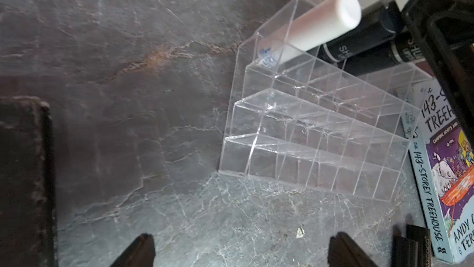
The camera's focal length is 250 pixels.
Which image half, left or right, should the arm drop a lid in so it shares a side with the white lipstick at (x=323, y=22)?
right
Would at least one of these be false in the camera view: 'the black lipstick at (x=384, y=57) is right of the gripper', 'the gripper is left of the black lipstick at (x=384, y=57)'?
no
